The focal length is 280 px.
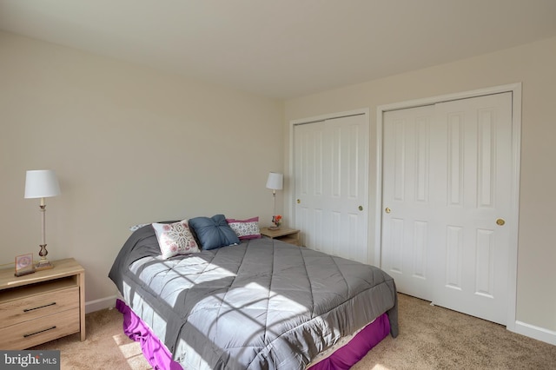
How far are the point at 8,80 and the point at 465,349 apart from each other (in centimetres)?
420

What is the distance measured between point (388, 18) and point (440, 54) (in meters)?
0.92

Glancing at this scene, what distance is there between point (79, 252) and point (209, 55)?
7.22 ft

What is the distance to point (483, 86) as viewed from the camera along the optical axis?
2631mm

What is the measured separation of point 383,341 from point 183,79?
3.30 metres

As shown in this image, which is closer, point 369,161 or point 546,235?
point 546,235

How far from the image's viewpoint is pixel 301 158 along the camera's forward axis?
4.27 meters

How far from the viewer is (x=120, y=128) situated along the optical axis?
285cm

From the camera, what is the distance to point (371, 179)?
346 centimetres

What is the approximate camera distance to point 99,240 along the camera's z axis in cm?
274

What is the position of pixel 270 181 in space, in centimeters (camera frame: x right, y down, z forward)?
(-10, -5, 392)

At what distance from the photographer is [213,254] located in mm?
2648

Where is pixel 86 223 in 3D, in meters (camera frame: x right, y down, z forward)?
(-1.80, 0.36, 2.67)

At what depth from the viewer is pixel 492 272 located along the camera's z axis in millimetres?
2670

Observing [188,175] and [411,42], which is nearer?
[411,42]

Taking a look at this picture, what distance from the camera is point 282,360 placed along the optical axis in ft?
4.46

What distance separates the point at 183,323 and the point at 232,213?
7.09ft

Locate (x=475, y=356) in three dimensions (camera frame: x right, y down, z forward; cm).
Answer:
(148, 128, 213)

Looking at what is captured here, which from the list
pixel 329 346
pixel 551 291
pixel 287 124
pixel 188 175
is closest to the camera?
pixel 329 346

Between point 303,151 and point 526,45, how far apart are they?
2.59 m

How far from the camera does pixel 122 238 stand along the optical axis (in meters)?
2.88

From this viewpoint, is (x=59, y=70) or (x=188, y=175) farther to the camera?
(x=188, y=175)

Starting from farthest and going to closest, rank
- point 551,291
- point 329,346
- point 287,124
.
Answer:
1. point 287,124
2. point 551,291
3. point 329,346
